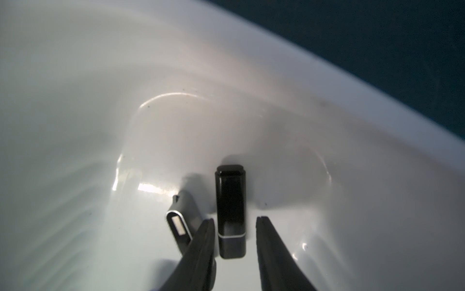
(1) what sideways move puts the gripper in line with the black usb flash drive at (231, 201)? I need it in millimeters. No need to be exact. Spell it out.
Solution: one millimetre to the left
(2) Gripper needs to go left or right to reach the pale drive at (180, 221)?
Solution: left
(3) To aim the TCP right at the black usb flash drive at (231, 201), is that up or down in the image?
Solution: up
